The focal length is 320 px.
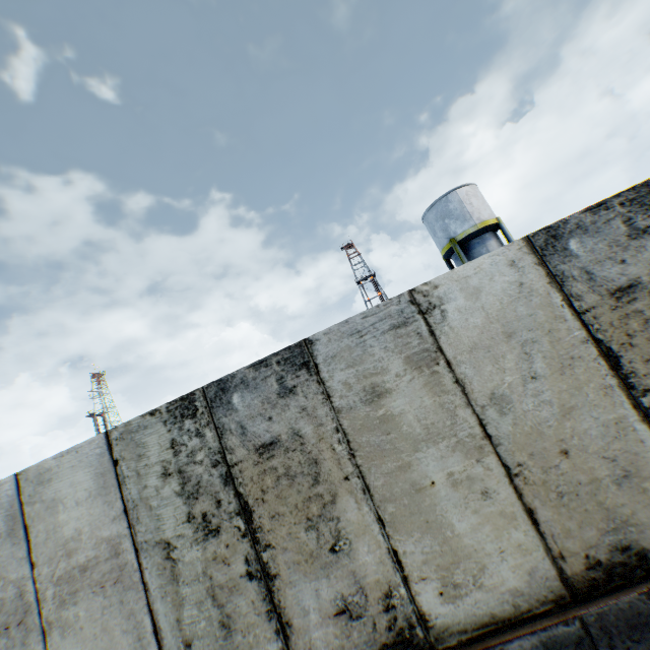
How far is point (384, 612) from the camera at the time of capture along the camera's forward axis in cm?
287

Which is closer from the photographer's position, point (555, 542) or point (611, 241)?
point (555, 542)

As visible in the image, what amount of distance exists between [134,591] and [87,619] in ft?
1.91

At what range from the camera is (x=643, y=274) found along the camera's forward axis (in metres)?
2.98

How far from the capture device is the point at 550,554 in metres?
2.73

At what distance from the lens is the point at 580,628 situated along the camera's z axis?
102 inches

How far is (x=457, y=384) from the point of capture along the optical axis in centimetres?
309

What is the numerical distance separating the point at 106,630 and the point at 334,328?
150 inches

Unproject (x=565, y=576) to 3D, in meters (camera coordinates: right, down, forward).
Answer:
(1.98, 2.08, 2.69)

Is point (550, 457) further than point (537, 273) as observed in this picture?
No

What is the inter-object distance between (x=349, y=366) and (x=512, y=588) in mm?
2303

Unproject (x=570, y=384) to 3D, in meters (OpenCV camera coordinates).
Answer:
(2.21, 0.53, 2.92)

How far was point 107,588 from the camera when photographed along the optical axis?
3.33 metres

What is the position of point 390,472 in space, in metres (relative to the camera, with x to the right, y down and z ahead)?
(0.62, 1.39, 3.06)

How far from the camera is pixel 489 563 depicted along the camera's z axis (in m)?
2.79

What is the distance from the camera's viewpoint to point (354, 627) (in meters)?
2.88

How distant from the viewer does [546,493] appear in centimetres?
281

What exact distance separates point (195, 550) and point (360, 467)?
1859mm

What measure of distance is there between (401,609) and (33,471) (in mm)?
4183

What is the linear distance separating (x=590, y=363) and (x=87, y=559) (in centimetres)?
535
